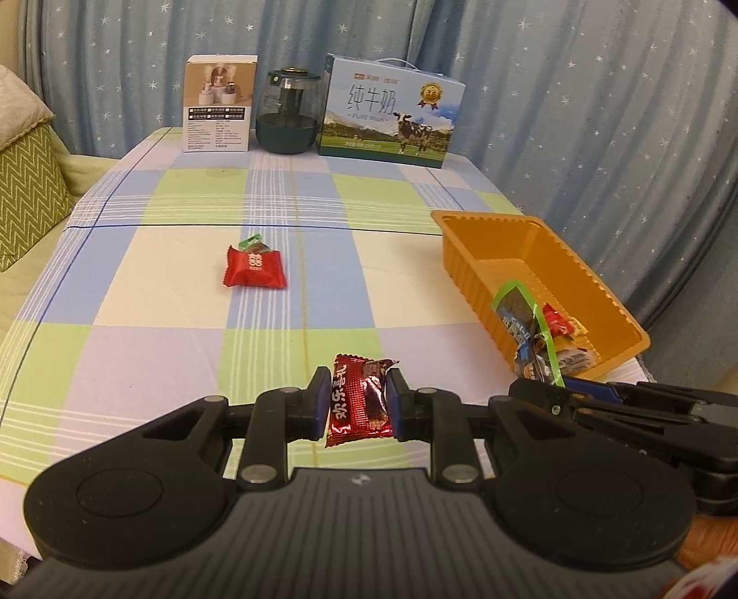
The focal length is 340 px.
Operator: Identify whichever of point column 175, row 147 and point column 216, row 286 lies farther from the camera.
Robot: Point column 175, row 147.
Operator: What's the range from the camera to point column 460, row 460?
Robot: Around 2.5 inches.
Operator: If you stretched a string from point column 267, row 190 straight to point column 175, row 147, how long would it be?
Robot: Around 11.2 inches.
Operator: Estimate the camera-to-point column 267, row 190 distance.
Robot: Around 19.8 inches.
